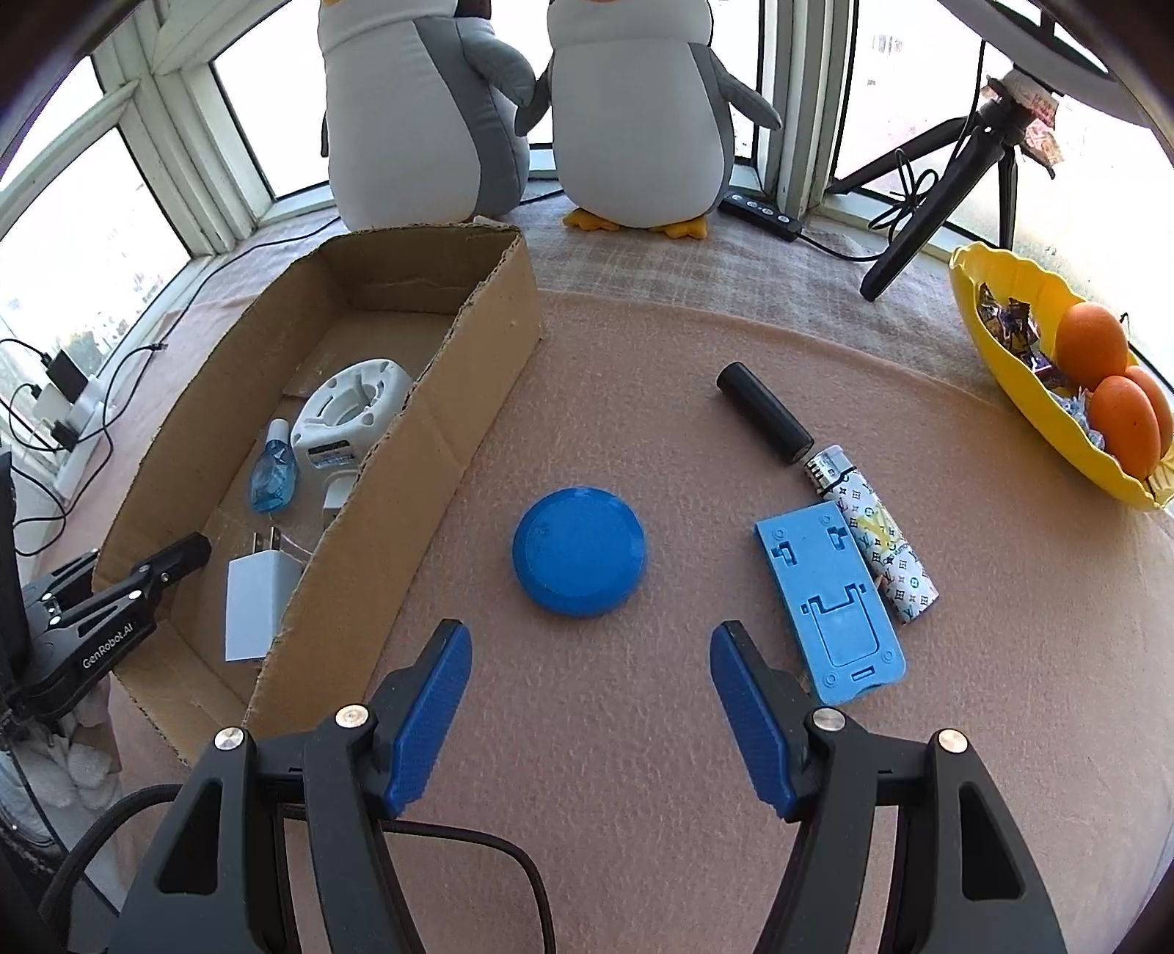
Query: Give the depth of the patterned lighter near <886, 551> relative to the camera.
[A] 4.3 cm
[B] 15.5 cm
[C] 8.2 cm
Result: B
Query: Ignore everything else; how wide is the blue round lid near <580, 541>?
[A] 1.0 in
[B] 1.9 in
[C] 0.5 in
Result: B
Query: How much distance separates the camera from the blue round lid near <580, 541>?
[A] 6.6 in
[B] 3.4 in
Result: A
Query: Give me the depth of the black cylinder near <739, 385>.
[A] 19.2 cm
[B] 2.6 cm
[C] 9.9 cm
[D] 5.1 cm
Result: A
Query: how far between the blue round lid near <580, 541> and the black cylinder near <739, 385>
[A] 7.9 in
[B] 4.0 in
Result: B
